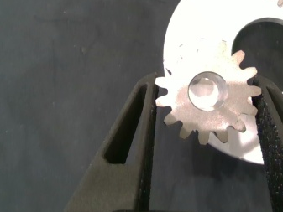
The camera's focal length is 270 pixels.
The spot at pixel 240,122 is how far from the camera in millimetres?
100 millimeters

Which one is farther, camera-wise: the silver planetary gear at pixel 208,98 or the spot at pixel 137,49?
The spot at pixel 137,49

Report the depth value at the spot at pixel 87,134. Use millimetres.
194 millimeters

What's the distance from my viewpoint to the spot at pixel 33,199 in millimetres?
197 millimeters

